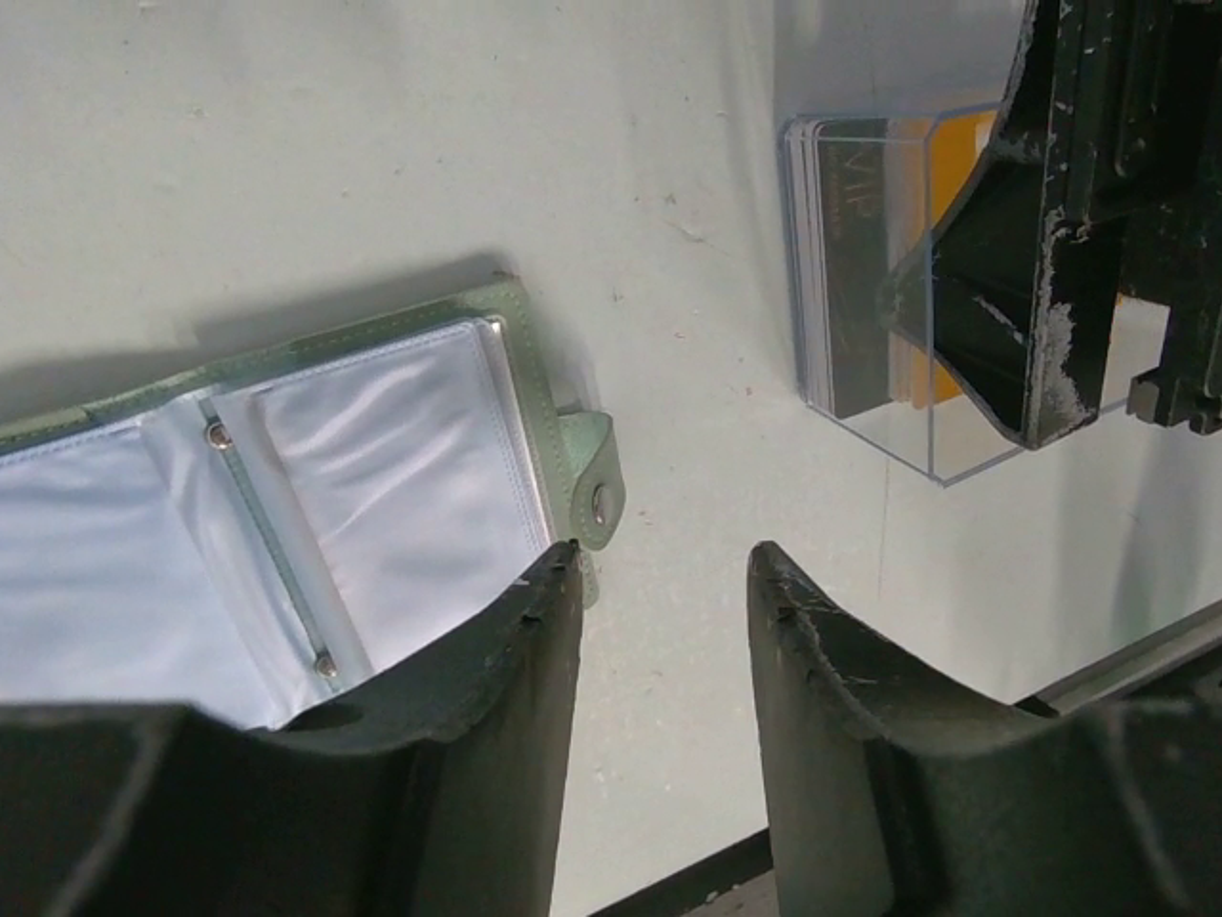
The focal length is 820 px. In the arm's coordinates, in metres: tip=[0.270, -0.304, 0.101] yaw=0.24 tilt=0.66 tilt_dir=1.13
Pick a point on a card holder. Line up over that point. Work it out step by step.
Card holder: at (210, 545)
Spot straight below the gripper: (524, 428)
Gap right in the picture: about -0.077 m
Gap up in the picture: about -0.017 m
Picture right, in the arm's axes = (cos(yaw), sin(yaw)) = (cos(0.24), sin(0.24)) = (0.971, 0.238)
Picture up, in the arm's axes = (-sin(yaw), cos(yaw)) = (-0.238, 0.971)
Move = gap right * picture right + gap up * picture up = -0.077 * (0.971, 0.238) + (-0.017) * (-0.238, 0.971) = (-0.071, -0.035) m
New position = tip + move = (0.270, -0.304) + (-0.071, -0.035) = (0.199, -0.339) m
Length of the move = sqrt((-0.071)^2 + (-0.035)^2) = 0.079 m
Lined up before the move (within 0.02 m)? 0.079 >= 0.02, so no
